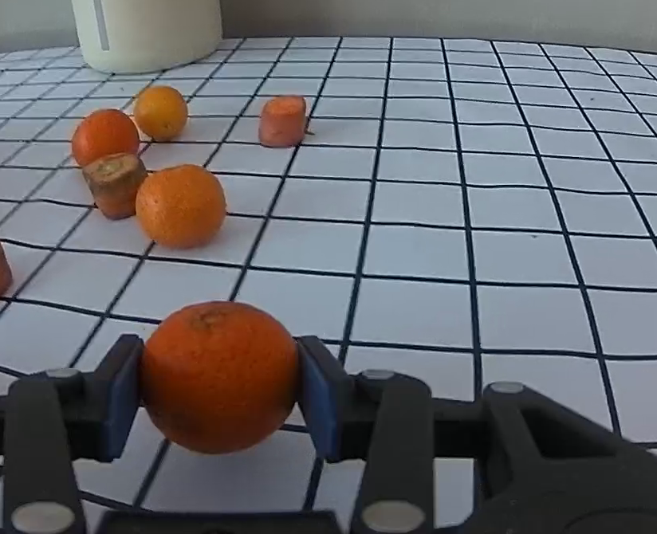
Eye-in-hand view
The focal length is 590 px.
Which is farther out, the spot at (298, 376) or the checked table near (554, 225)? checked table near (554, 225)
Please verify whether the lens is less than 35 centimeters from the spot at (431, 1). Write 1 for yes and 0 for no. 0
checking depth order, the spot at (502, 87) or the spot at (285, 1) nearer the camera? spot at (502, 87)
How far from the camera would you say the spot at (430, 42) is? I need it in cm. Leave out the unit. 51.6
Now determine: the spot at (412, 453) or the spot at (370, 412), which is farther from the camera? spot at (370, 412)
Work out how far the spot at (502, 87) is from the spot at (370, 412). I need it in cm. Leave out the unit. 37.5
